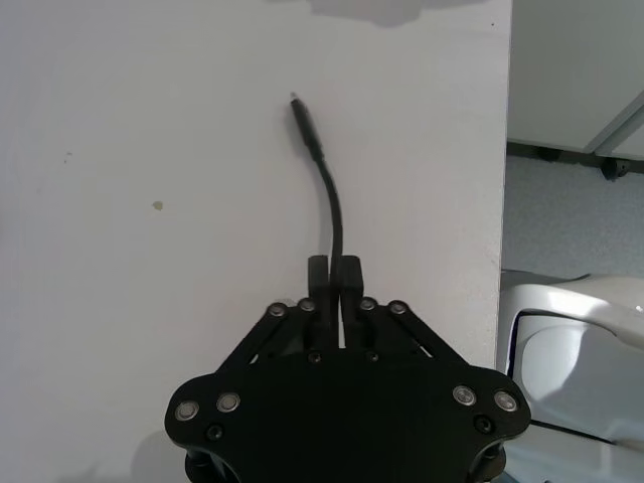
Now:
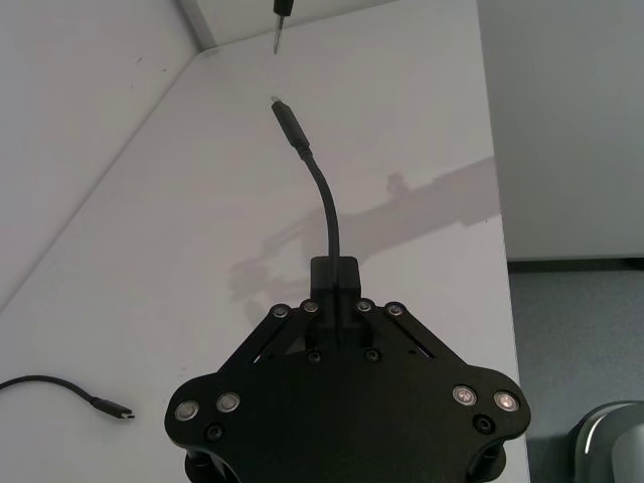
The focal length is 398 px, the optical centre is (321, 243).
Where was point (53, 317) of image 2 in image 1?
out of view
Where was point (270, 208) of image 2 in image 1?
out of view
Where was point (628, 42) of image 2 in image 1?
out of view
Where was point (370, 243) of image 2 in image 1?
[350, 32]
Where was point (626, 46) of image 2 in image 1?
out of view
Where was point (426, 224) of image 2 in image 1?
[423, 23]
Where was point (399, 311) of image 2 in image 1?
on the gripper
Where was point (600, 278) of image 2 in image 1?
[518, 166]
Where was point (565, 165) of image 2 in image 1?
[535, 36]
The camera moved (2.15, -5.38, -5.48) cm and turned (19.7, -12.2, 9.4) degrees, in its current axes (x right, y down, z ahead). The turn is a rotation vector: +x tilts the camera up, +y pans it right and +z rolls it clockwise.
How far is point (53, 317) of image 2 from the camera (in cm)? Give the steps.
Same point in image 1: out of view, so can't triangulate
Depth by eye ≈ 41.2 cm
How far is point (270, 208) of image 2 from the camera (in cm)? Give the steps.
Same point in image 1: out of view, so can't triangulate
Depth by eye ≈ 43.2 cm
